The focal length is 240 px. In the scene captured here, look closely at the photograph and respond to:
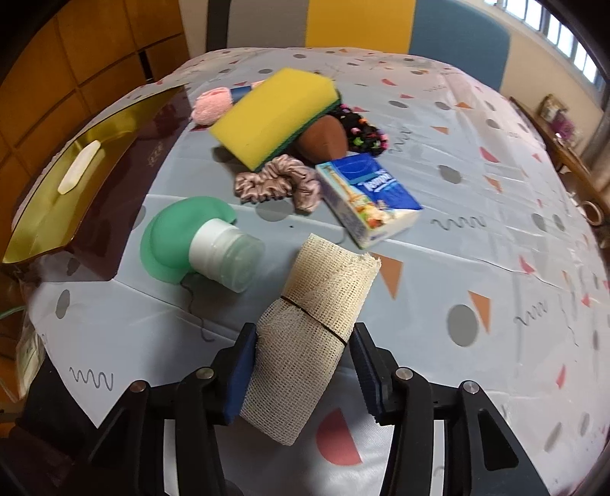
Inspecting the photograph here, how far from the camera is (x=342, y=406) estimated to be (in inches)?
4.46

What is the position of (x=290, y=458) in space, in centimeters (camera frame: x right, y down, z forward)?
(-0.7, 10.7, 9.8)

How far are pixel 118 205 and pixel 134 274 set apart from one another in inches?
2.40

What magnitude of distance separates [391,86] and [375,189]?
1.146 feet

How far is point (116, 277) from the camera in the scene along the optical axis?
5.74 inches

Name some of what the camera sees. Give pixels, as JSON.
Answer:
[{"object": "mesh roll", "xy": [317, 328]}]

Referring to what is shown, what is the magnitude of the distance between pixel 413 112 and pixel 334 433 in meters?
0.39

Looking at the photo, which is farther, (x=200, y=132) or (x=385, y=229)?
(x=200, y=132)

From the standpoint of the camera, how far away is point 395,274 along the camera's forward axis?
15.4 centimetres

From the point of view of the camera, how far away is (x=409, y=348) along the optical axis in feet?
0.42

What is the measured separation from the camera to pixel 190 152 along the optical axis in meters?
0.21

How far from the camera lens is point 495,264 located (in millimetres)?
157

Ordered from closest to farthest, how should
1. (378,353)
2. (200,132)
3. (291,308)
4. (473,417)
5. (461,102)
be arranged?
1. (473,417)
2. (378,353)
3. (291,308)
4. (200,132)
5. (461,102)

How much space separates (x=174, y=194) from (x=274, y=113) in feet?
0.38

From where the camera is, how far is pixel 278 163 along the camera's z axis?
17.0cm

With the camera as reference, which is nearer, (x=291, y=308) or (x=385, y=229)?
(x=291, y=308)

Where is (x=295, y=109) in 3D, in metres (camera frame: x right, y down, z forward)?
(-0.006, -0.120, 0.150)

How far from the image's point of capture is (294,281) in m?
0.12
